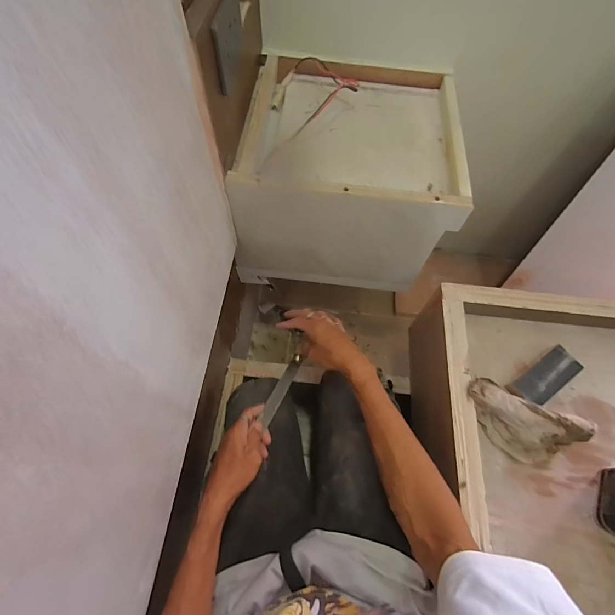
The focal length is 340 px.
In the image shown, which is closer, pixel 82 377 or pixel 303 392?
pixel 82 377

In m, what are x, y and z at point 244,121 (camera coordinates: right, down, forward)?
(-0.105, -0.310, 0.570)

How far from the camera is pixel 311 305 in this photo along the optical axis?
0.980 meters

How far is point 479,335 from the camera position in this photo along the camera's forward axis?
0.591 meters

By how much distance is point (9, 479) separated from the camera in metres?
0.176

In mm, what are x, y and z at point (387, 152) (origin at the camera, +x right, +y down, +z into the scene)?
(142, -277, 610)

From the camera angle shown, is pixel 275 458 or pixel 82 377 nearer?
pixel 82 377

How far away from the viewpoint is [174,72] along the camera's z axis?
1.031ft

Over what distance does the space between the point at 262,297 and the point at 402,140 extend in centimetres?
56.6

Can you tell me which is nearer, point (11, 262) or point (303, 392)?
point (11, 262)

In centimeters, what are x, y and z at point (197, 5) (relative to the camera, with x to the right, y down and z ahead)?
(-11.8, -32.3, 36.6)

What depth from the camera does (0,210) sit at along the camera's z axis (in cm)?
15.5

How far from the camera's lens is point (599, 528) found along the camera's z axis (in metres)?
0.476

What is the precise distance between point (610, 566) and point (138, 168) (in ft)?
2.406

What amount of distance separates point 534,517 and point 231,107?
0.720 meters

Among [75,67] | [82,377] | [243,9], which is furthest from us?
[243,9]

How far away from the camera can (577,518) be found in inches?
19.04

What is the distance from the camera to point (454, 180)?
534mm

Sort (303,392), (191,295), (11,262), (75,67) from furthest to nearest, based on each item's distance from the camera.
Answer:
1. (303,392)
2. (191,295)
3. (75,67)
4. (11,262)

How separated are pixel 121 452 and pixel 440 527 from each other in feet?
1.159

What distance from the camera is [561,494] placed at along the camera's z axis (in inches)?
19.30

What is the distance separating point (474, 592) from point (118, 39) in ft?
1.654

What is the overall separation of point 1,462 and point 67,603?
0.463 ft
